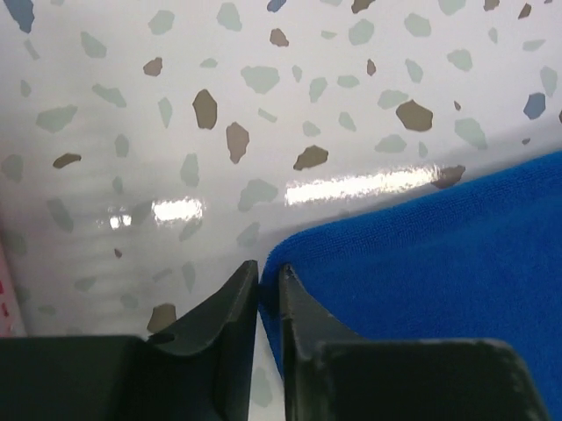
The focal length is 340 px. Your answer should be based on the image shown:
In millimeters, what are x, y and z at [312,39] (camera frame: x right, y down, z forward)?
(14, -93, 181)

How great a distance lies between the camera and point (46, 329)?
0.17 metres

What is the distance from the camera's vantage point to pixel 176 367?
43 mm

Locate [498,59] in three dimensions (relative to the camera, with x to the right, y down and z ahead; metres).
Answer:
(0.118, -0.086, 0.189)

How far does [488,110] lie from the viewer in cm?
18.9

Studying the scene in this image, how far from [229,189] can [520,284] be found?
167mm

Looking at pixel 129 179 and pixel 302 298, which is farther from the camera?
pixel 129 179

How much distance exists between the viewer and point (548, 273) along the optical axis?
188 millimetres

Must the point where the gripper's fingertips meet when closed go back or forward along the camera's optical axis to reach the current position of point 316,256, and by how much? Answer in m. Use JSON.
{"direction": "forward", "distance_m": 0.024}

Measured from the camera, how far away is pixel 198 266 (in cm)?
17.9

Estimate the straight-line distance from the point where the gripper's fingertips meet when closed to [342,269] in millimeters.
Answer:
47

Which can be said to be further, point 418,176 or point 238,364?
point 418,176

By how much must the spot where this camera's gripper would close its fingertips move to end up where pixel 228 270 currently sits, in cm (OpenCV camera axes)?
(-2.2, 0.6, 3.2)

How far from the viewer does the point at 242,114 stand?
17.9 cm

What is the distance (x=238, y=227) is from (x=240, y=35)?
10.1cm

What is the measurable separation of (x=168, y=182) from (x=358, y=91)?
0.11 metres

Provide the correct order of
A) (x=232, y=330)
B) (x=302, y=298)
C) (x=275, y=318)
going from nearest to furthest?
(x=232, y=330) < (x=302, y=298) < (x=275, y=318)

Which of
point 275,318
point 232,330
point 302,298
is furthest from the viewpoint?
point 275,318

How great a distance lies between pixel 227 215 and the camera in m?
0.18

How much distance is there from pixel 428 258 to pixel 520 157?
0.08 m

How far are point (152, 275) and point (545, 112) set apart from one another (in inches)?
9.26

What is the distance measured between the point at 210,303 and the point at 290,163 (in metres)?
0.10

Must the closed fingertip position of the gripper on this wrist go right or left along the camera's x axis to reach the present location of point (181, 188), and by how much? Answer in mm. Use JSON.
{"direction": "left", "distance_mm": 47}

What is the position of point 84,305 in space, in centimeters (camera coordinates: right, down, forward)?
(-10.4, 4.8, 17.5)

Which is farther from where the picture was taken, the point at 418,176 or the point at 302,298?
the point at 418,176

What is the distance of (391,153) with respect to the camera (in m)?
0.19

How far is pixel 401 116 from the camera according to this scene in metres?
0.19
